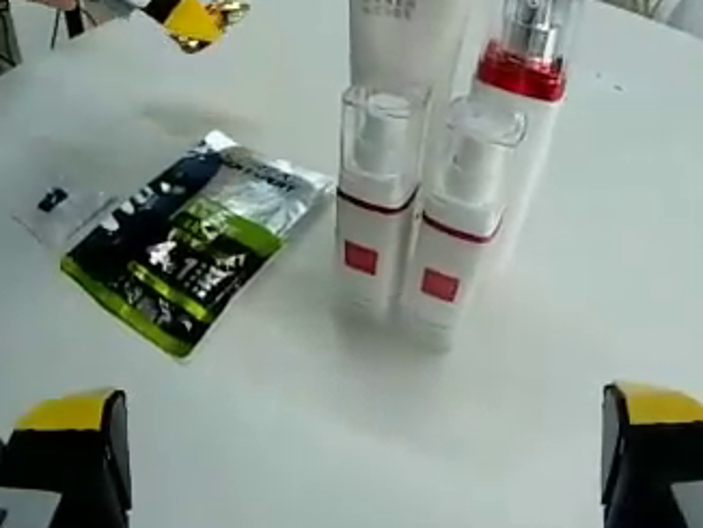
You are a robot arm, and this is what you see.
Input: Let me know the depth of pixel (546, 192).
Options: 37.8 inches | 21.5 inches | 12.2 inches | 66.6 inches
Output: 12.2 inches
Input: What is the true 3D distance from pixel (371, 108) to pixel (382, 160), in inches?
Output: 0.7 inches
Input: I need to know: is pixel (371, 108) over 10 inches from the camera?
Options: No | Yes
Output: No
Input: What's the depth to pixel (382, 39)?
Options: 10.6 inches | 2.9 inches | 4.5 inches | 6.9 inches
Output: 6.9 inches
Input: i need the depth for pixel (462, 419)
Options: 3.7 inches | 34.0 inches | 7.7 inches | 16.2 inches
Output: 7.7 inches
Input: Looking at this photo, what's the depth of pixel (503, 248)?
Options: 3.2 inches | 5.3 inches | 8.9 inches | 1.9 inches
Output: 8.9 inches
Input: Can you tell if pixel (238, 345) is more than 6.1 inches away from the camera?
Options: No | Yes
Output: Yes
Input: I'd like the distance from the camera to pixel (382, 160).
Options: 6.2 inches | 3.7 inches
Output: 6.2 inches
